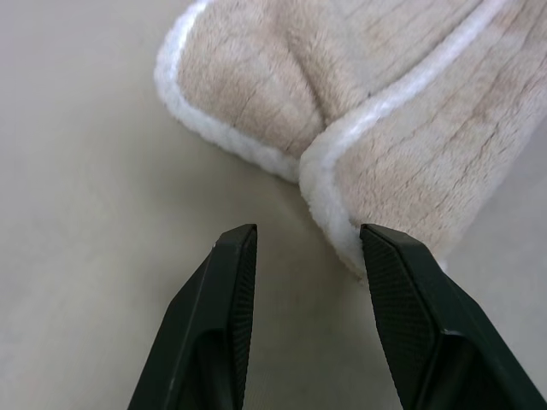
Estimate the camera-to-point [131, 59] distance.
Approximately 14.3 cm
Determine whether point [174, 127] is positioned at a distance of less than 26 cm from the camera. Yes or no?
Yes
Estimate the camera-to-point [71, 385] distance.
Approximately 9.9 cm
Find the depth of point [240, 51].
Approximately 12.7 cm
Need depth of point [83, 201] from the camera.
Approximately 12.0 cm
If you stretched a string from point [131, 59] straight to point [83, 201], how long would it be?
Approximately 6.6 cm
